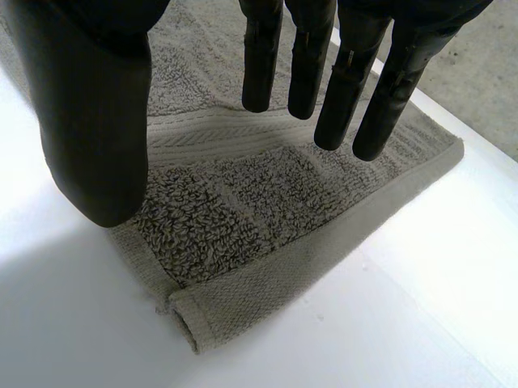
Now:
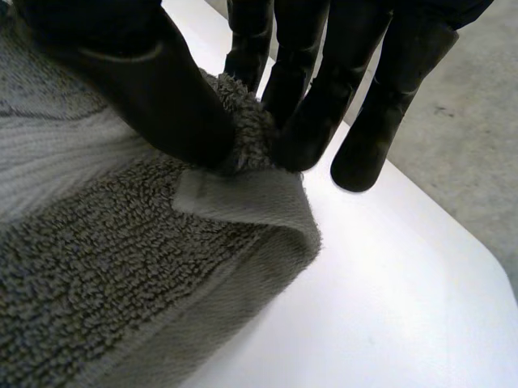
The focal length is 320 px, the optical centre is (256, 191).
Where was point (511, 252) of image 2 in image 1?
out of view
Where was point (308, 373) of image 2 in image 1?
out of view
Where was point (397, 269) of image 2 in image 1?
out of view
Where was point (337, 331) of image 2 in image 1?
out of view
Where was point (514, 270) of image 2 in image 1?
out of view
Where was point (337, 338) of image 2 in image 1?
out of view
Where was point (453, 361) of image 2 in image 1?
out of view
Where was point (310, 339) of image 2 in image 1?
out of view
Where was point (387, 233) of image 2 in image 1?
out of view
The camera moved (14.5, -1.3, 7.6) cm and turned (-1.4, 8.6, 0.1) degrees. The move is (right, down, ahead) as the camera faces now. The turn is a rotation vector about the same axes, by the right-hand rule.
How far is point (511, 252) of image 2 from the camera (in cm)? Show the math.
Same point in image 1: out of view, so can't triangulate
Depth ≈ 49.7 cm
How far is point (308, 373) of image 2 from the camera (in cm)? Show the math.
Same point in image 1: out of view, so can't triangulate
Depth ≈ 16.4 cm
